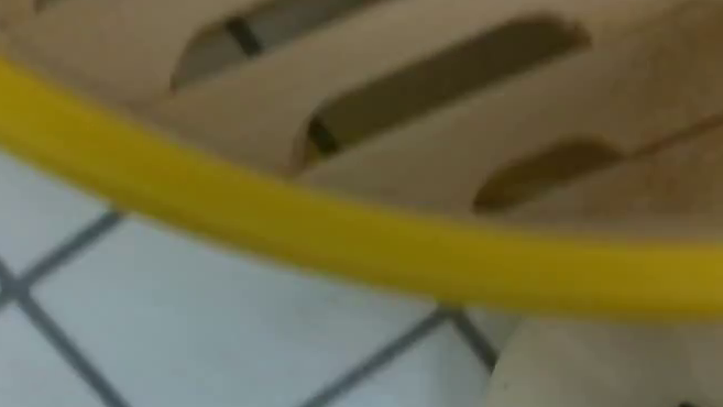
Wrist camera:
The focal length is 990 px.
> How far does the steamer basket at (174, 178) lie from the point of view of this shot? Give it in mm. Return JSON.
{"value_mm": 76}
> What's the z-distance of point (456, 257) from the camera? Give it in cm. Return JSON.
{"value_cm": 8}
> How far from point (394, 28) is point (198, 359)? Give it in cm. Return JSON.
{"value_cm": 6}
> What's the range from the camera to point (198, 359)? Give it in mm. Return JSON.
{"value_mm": 144}
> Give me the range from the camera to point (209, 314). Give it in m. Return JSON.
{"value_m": 0.14}
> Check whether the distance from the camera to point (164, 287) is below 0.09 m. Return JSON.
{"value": false}
